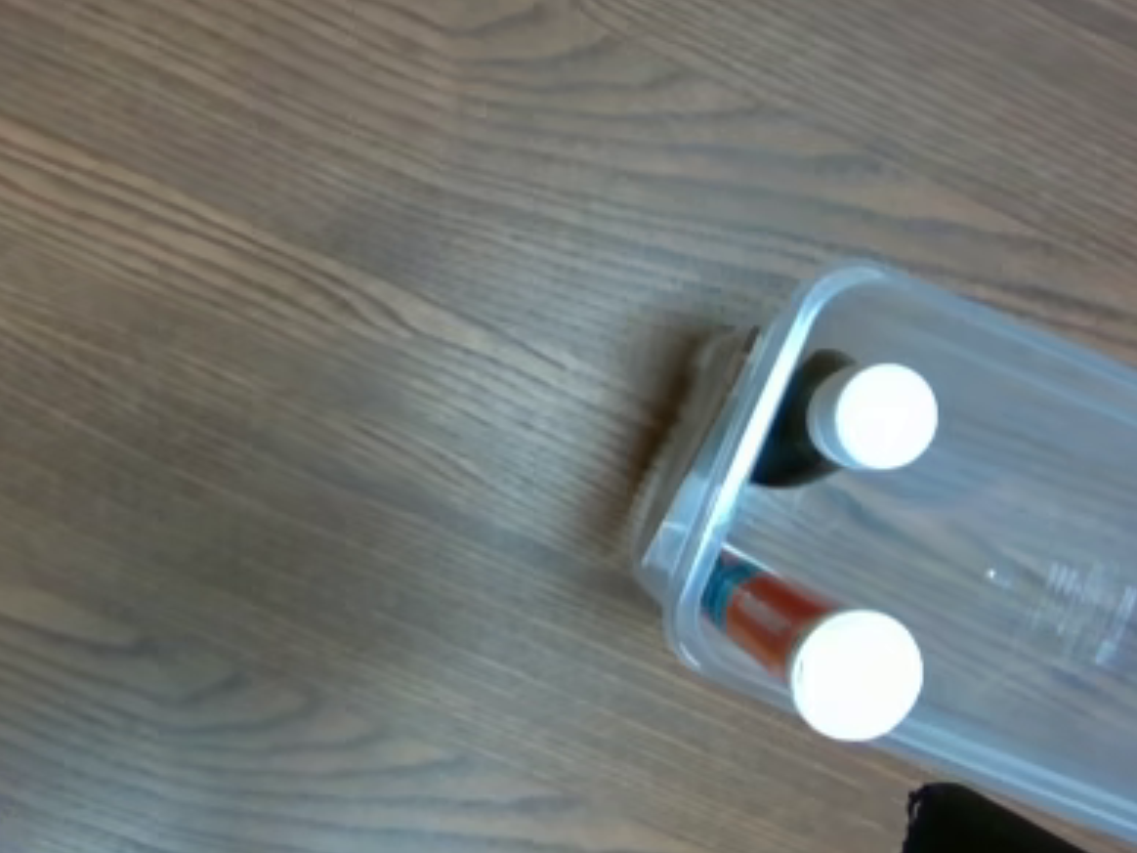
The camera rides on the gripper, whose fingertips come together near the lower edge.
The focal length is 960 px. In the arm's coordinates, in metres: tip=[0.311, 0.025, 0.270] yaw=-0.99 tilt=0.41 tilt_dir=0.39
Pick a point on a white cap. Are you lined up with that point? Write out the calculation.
White cap: pixel (860, 655)
Where the gripper would land: (382, 524)
Gap right in the image ~ 0.118 m
Gap up in the image ~ -0.019 m
Image right, in the arm's axes = (cos(yaw), sin(yaw)) = (cos(-0.99), sin(-0.99)) = (0.549, -0.836)
Image up, in the arm's axes = (-sin(yaw), cos(yaw)) = (0.836, 0.549)
Move = gap right * image right + gap up * image up = 0.118 * (0.549, -0.836) + (-0.019) * (0.836, 0.549) = (0.049, -0.109) m
Target = tip + move = (0.311, 0.025) + (0.049, -0.109) = (0.360, -0.084) m
Length of the move = sqrt(0.049**2 + (-0.109)**2) = 0.120 m
Lined up (within 0.02 m)? 0.120 >= 0.02, so no
